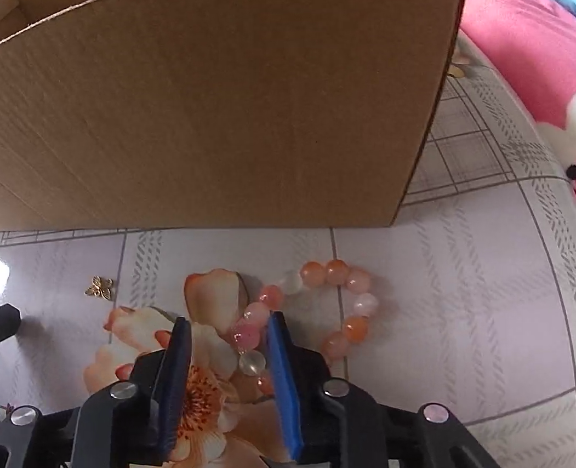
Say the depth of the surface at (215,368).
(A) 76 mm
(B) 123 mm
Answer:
B
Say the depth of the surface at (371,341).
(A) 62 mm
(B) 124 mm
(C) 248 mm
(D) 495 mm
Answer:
B
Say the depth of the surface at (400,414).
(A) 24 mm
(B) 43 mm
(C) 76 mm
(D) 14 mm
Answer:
C
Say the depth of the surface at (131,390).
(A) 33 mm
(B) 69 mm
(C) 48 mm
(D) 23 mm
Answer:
B
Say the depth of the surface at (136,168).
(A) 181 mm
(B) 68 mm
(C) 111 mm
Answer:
C
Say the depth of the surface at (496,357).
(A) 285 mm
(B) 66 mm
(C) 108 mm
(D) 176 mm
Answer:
C
